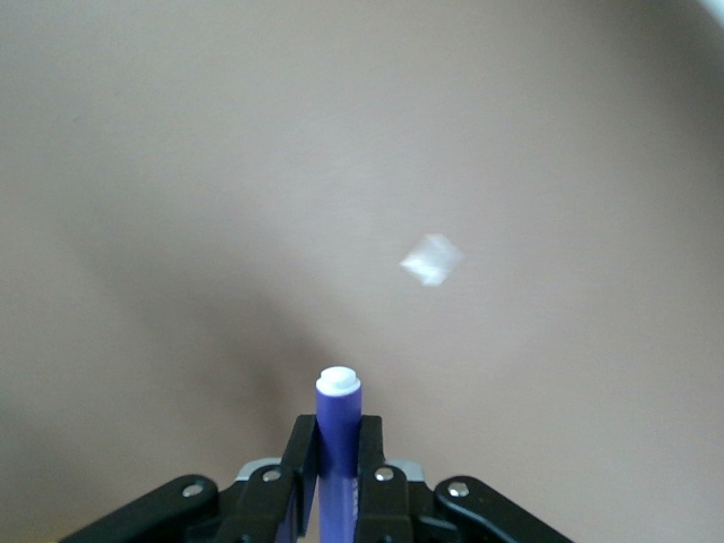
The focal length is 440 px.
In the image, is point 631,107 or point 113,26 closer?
point 113,26

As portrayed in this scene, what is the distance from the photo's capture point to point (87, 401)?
296 mm

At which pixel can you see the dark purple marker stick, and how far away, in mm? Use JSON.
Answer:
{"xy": [338, 438], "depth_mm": 148}

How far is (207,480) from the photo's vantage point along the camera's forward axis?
0.376 ft

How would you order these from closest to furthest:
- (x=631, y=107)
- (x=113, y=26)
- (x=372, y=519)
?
(x=372, y=519), (x=113, y=26), (x=631, y=107)

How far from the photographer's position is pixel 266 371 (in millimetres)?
303

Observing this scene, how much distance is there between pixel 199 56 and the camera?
0.963ft

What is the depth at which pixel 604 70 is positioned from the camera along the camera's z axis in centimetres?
31.2

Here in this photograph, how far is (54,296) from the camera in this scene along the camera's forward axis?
29.2 cm

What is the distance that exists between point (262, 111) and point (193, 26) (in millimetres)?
71

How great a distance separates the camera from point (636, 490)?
0.323m

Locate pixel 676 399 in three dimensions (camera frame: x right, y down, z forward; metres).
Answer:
(0.236, 0.096, 0.323)

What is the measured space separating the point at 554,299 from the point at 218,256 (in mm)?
239

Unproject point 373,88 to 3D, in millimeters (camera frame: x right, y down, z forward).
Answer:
(8, -125, 302)

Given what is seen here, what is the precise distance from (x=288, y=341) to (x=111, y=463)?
14.6 centimetres

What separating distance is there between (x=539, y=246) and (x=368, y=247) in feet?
0.403

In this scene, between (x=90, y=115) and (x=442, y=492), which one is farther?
(x=90, y=115)

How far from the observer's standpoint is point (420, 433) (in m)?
0.311
